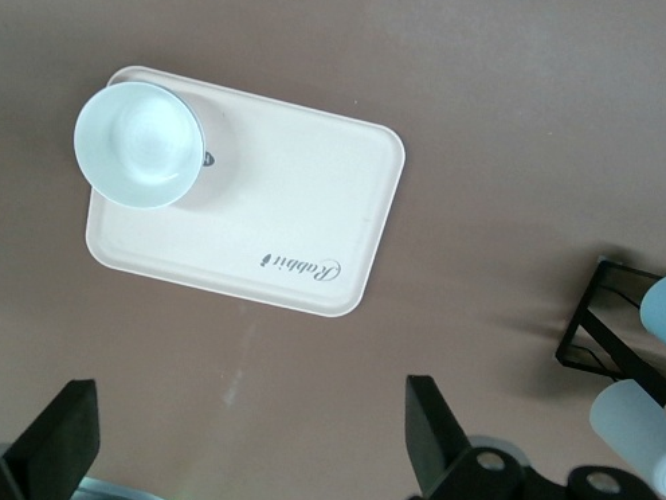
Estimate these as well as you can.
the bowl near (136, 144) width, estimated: 12 centimetres
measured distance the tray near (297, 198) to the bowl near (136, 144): 17 centimetres
